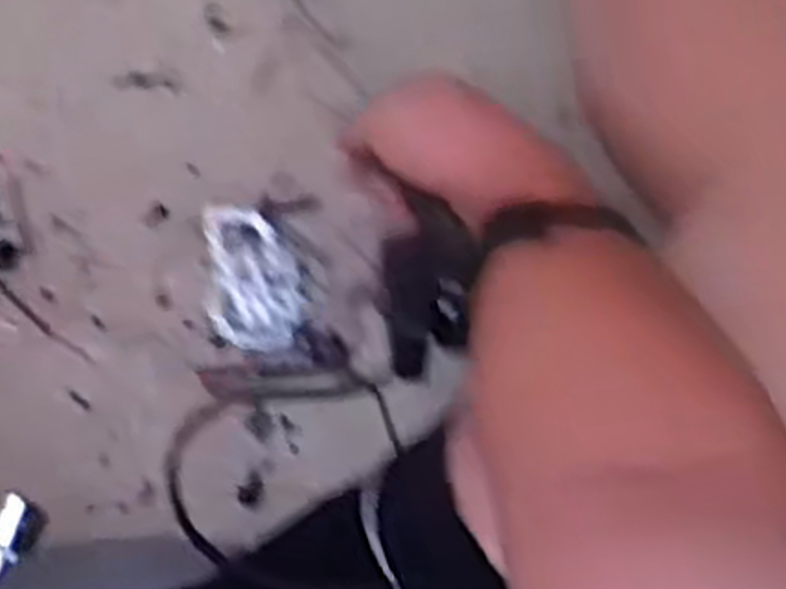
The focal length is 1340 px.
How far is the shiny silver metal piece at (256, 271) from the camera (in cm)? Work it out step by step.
Endpoints: (256, 205), (256, 356)
Actual span ≈ 9.7 cm
Apparent span = 356 - 205 = 151 px
Distance = focal length · actual span / apparent span = 1340 · 9.7 / 151 = 86.1 cm
